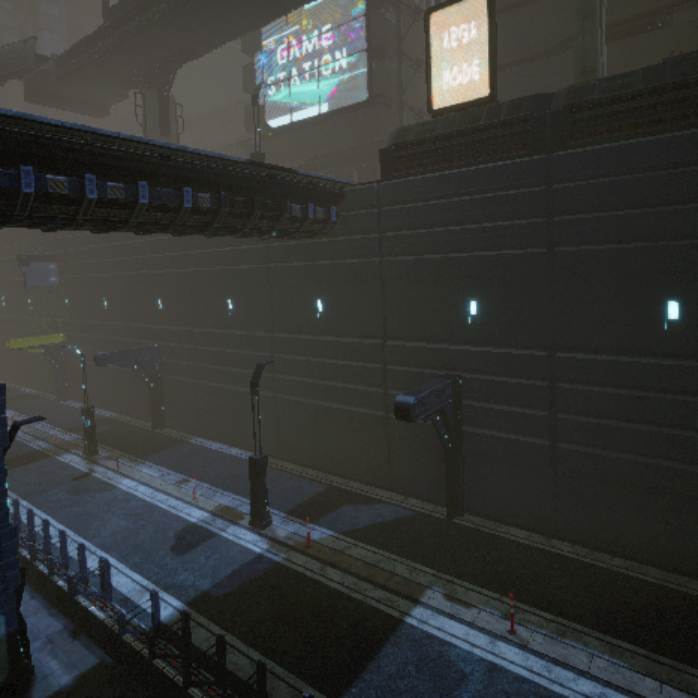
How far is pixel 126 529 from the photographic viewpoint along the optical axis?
56.3ft

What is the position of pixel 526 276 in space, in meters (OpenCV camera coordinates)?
(5.53, -2.35, 15.15)

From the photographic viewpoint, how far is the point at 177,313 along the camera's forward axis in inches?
1031

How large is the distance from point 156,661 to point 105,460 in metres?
14.9

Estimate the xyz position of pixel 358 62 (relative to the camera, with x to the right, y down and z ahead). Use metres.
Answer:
(0.59, -18.09, 28.46)

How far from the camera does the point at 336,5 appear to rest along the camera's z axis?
28663mm

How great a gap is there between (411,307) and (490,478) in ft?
21.2

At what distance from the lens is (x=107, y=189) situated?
1094 cm

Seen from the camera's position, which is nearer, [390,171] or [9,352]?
[390,171]

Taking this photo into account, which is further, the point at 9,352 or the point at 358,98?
the point at 9,352

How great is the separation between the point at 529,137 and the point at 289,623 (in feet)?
50.4

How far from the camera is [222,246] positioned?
911 inches

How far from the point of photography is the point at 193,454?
78.2 feet

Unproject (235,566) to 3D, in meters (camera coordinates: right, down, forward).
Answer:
(-3.43, 6.43, 14.98)

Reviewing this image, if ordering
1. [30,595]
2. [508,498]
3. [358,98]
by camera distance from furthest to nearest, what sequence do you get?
[358,98], [508,498], [30,595]

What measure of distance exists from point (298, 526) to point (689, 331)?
1322cm

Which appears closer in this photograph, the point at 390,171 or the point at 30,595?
the point at 30,595

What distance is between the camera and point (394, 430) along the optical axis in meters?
18.9

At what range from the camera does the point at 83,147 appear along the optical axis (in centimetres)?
1015

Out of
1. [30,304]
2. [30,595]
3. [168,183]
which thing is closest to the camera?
[168,183]

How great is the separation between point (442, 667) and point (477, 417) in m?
7.52

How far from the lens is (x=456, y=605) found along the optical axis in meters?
13.2

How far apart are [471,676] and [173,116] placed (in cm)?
3362
